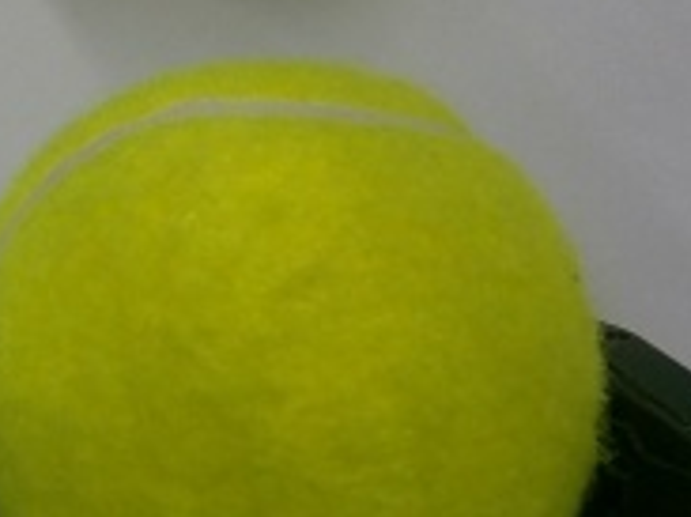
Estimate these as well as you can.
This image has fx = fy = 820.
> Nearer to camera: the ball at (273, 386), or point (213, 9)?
The ball at (273, 386)
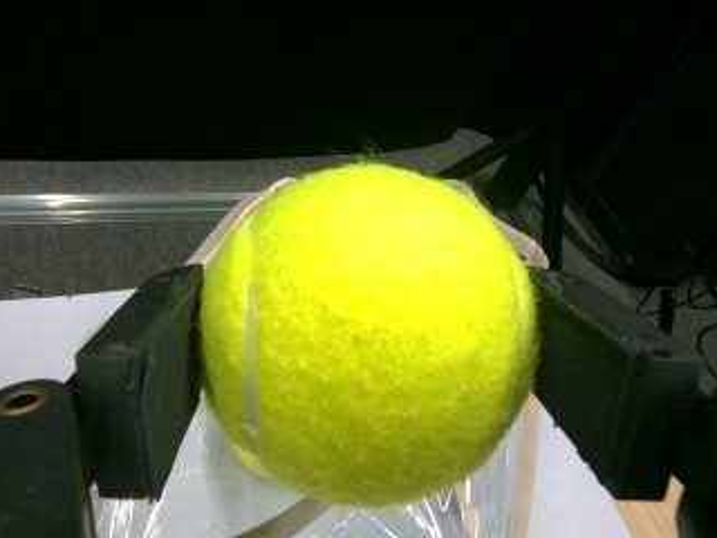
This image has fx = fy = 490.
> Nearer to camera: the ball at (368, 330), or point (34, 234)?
The ball at (368, 330)
